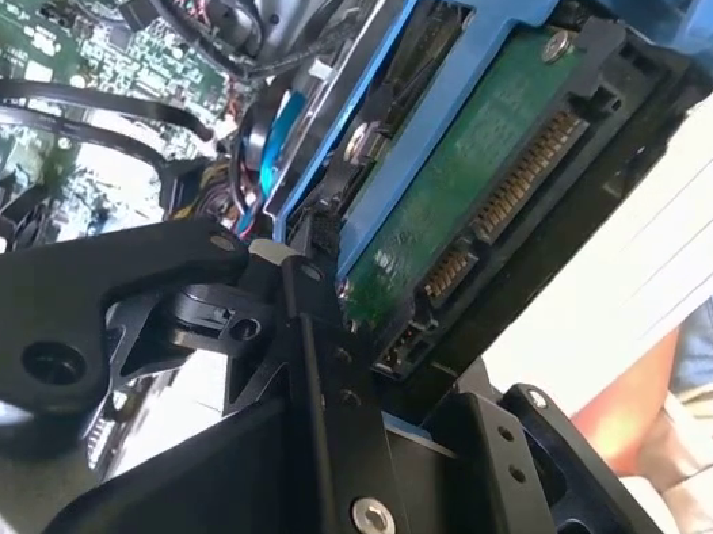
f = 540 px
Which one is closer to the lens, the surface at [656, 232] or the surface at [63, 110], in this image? The surface at [63, 110].
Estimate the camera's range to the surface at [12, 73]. I'd say 12.5 inches.
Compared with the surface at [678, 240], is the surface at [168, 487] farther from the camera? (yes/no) no
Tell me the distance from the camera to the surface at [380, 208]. 5.1 inches.
